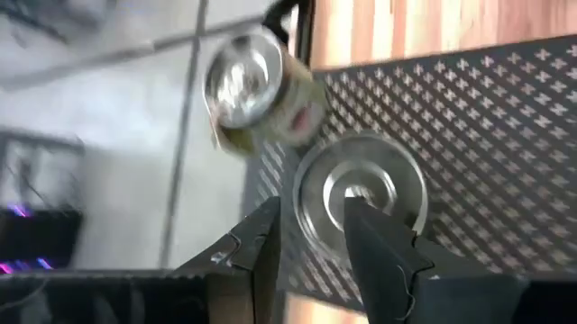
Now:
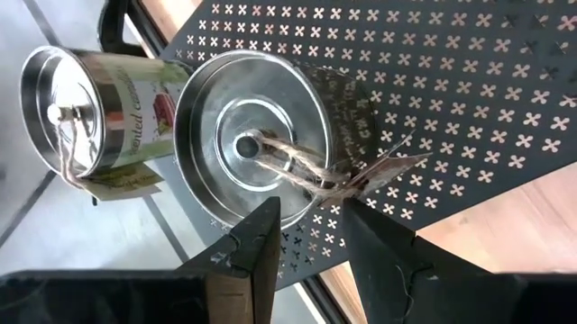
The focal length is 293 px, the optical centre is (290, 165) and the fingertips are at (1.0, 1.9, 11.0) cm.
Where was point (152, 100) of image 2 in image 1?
[299, 108]
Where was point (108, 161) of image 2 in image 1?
[245, 126]
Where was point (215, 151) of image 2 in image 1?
[323, 184]
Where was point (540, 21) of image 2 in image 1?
out of view
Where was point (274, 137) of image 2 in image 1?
[374, 203]
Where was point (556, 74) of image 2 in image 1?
out of view
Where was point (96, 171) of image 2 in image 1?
[232, 126]
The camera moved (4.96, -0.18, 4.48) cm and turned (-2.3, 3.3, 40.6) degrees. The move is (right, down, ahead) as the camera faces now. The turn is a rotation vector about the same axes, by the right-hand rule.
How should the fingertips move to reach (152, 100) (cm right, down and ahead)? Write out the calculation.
Same point in image 1: (299, 108)
Lens distortion: small
Corrected for the turn = (299, 108) rotated by (2.3, -3.3, -40.6) degrees = (240, 110)
Disparity in x = 240 − 152 = 88 px
Pixels from centre = 240 − 290 = -50 px
Depth = (focal length × move right − pixels from centre × move ahead) / disparity = (293 × 4.96 − (-50) × 4.48) / 88 = (1453.28 − (-224)) / 88 = 1677.28 / 88 = 19.1 cm
Right of the camera = (x − centre x) × depth / focal length = (152 − 290) × 19.1 / 293 = -9.0 cm
Down from the camera = (y − centre y) × depth / focal length = (100 − 165) × 19.1 / 293 = -4.2 cm
From the fingertips = (right, down, depth) − fingertips = (-9.0, -4.2, 19.1) − (1.0, 1.9, 11.0) = (-10.0, -6.1, 8.1) cm
Between the fingers? no
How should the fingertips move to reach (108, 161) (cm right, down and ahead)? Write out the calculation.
Same point in image 1: (245, 126)
Lens distortion: small
Corrected for the turn = (245, 126) rotated by (2.3, -3.3, -40.6) degrees = (210, 160)
Disparity in x = 210 − 108 = 102 px
Pixels from centre = 210 − 290 = -80 px
Depth = (focal length × move right − pixels from centre × move ahead) / disparity = (293 × 4.96 − (-80) × 4.48) / 102 = (1453.28 − (-358.4)) / 102 = 1811.68 / 102 = 17.8 cm
Right of the camera = (x − centre x) × depth / focal length = (108 − 290) × 17.8 / 293 = -11.1 cm
Down from the camera = (y − centre y) × depth / focal length = (161 − 165) × 17.8 / 293 = -0.2 cm
From the fingertips = (right, down, depth) − fingertips = (-11.1, -0.2, 17.8) − (1.0, 1.9, 11.0) = (-12.1, -2.1, 6.8) cm
Between the fingers? no
